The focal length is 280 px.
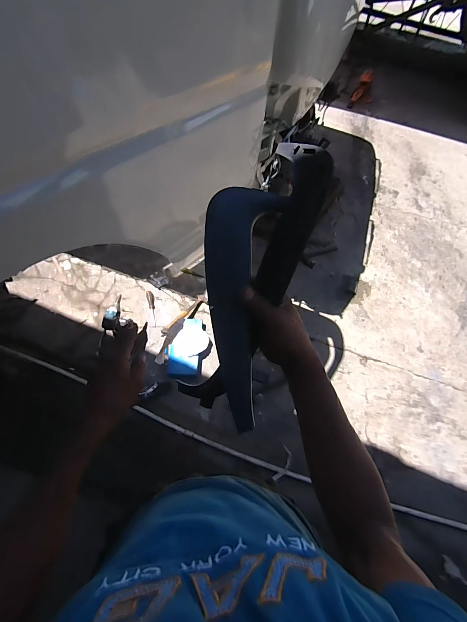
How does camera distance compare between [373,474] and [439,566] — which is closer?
[373,474]

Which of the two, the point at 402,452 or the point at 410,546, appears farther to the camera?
the point at 402,452

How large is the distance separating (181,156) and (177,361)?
102.3cm

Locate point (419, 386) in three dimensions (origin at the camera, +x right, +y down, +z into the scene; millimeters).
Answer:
(964, 381, 1460)

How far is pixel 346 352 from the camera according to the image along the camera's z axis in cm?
153.4

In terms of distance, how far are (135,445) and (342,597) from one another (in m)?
1.32

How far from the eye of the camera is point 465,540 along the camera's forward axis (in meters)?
1.15

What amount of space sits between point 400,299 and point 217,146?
4.519ft

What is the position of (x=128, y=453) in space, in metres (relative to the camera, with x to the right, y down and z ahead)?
(-0.476, 0.641, 1.361)

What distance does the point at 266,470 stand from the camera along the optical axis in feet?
4.19

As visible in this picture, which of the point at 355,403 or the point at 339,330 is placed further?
the point at 339,330

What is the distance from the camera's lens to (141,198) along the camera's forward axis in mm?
1391

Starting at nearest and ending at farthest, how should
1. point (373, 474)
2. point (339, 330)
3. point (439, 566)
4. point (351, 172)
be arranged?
point (373, 474) → point (439, 566) → point (339, 330) → point (351, 172)

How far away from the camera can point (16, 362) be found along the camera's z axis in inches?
55.68

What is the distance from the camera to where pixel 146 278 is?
170.9cm

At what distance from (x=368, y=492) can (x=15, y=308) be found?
5.949ft

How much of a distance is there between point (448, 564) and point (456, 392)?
70.7 cm

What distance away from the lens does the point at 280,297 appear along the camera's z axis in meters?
0.39

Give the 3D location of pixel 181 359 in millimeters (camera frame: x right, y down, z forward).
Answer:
(-256, 234, 1443)

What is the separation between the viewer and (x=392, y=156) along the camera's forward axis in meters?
2.24

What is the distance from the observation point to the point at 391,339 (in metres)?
1.58

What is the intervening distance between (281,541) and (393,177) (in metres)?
2.60

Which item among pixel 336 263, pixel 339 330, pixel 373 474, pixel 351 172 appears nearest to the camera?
pixel 373 474
